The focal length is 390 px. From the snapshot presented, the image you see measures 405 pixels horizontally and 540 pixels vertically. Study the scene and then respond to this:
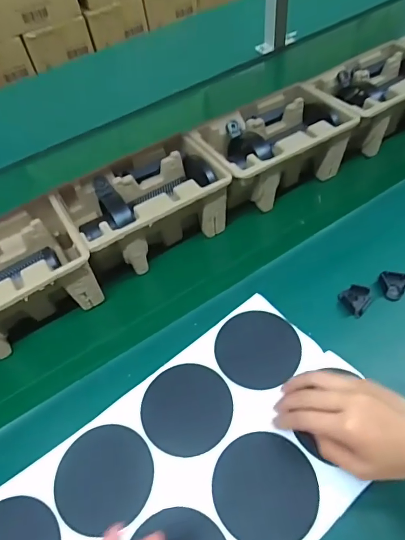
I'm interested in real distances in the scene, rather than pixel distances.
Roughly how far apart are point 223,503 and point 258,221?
429 millimetres

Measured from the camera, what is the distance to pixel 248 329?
45.5cm

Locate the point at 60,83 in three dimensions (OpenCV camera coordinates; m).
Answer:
(-0.369, -0.484, 1.018)

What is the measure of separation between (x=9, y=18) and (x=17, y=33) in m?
0.05

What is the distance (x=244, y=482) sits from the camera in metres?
0.36

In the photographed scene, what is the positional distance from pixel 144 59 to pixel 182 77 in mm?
111

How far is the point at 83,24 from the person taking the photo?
1650 mm

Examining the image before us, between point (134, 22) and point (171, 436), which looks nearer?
point (171, 436)

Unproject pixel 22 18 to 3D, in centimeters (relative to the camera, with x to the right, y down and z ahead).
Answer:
(-69.0, -96.3, 150.2)

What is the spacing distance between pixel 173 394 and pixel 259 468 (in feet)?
0.37

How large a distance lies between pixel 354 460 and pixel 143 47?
104.9 centimetres

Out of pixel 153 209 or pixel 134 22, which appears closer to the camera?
pixel 153 209

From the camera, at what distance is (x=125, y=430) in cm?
39.8

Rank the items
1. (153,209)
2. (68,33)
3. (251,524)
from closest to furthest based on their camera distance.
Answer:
(251,524), (153,209), (68,33)

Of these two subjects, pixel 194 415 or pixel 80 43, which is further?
pixel 80 43

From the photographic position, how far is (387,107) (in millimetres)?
614

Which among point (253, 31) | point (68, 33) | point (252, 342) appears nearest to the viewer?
point (252, 342)

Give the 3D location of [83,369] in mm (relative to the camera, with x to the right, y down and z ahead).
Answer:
(-160, 134, 529)

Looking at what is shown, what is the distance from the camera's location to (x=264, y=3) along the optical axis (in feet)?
3.01

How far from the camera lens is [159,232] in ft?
1.93

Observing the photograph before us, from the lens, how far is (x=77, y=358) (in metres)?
0.53

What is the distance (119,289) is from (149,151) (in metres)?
0.22

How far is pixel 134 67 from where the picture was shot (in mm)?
1035
